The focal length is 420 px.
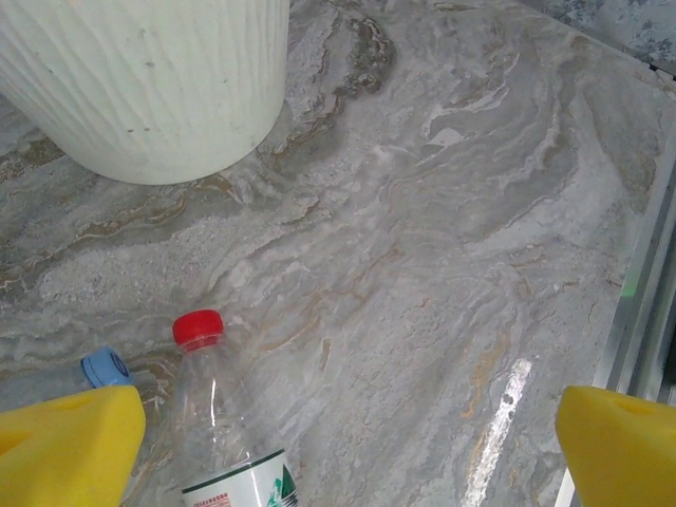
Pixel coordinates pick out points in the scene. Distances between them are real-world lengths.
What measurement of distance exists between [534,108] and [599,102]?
7.8 cm

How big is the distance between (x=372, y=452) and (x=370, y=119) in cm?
29.1

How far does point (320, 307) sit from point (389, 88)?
23.7cm

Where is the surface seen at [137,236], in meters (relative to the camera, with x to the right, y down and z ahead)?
(-0.166, -0.015, 0.333)

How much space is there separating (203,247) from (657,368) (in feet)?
1.27

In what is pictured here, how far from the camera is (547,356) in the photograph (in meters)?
0.33

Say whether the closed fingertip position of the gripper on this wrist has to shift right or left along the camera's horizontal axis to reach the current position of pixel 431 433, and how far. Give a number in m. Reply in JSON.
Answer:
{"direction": "right", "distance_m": 0.063}

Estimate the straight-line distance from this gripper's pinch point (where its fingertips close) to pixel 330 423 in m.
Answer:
0.22

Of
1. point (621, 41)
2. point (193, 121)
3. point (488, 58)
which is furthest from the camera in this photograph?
point (621, 41)

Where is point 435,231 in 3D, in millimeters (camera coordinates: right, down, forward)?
(81, -19, 362)

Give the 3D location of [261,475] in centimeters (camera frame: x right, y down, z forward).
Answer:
(-4.5, 12.3, 22.9)

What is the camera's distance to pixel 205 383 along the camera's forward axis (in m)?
0.28

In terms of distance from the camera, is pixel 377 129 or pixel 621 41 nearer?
pixel 377 129

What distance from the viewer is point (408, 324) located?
330 millimetres

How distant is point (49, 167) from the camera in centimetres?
34.7

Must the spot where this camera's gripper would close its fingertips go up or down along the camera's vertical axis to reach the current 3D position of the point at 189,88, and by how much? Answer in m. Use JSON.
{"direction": "up", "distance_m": 0.139}

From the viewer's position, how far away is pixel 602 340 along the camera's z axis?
34.2 centimetres

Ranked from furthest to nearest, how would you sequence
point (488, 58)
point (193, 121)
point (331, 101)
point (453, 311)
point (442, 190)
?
point (488, 58), point (331, 101), point (442, 190), point (453, 311), point (193, 121)

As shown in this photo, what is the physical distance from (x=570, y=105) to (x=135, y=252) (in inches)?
17.67

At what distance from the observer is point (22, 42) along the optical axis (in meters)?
0.20

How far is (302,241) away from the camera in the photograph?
34.7 centimetres

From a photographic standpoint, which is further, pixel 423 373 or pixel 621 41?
pixel 621 41

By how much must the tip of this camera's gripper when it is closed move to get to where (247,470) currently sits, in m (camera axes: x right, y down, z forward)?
(-0.054, 0.084, 0.134)

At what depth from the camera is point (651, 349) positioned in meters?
0.35

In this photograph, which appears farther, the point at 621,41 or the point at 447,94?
the point at 621,41

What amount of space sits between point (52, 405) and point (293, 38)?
0.43m

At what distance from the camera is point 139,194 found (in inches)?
13.65
